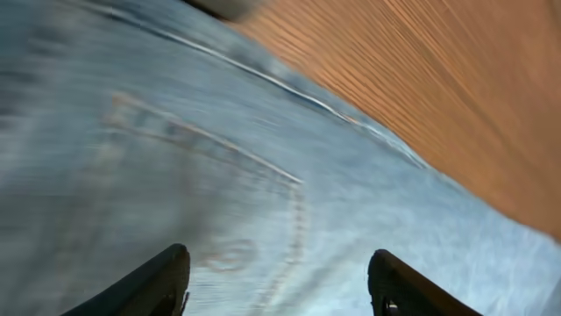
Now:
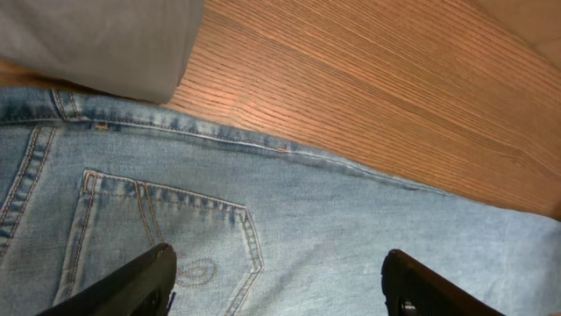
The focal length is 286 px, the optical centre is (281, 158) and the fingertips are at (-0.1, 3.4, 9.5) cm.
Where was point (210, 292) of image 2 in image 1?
[241, 281]
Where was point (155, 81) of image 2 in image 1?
out of view
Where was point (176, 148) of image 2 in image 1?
[240, 87]
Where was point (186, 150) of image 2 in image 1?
[251, 92]
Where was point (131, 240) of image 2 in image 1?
[160, 200]
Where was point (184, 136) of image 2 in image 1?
[250, 75]
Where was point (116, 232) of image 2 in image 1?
[142, 186]
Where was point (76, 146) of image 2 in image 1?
[113, 48]
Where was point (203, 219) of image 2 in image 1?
[253, 188]
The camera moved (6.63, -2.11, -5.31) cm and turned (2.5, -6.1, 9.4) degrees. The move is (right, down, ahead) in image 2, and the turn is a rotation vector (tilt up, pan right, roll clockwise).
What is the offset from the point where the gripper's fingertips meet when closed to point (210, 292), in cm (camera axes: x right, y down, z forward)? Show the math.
Match in image 1: (241, 281)
Lens distortion: small
Without the rotation = (241, 281) rotated by (-2.5, 6.1, -9.4) degrees = (293, 298)
Parallax in x = 293 − 210 = 83 px
Pixels from centre = 293 − 281 = 12 px
Depth = (focal length × move right − pixels from centre × move ahead) / parallax = (286 × 6.63 − 12 × (-5.31)) / 83 = (1896.18 − (-63.72)) / 83 = 1959.9 / 83 = 23.6 cm
Right of the camera = (x − centre x) × depth / focal length = (210 − 281) × 23.6 / 286 = -5.9 cm
Down from the camera = (y − centre y) × depth / focal length = (292 − 158) × 23.6 / 286 = 11.1 cm
Offset = (right, down, depth) − fingertips = (-5.9, 11.1, 23.6) − (-0.1, 3.4, 9.5) = (-5.8, 7.7, 14.1) cm
Between the fingers? no
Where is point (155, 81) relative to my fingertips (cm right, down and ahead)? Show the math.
Match in image 1: out of view, so can't triangulate
Depth by eye ≈ 18.5 cm
Right of the camera = (x − centre x) × depth / focal length = (155 − 281) × 18.5 / 286 = -8.2 cm
Down from the camera = (y − centre y) × depth / focal length = (81 − 158) × 18.5 / 286 = -5.0 cm
Offset = (right, down, depth) − fingertips = (-8.2, -5.0, 18.5) − (-0.1, 3.4, 9.5) = (-8.1, -8.4, 9.0) cm
Between the fingers? no
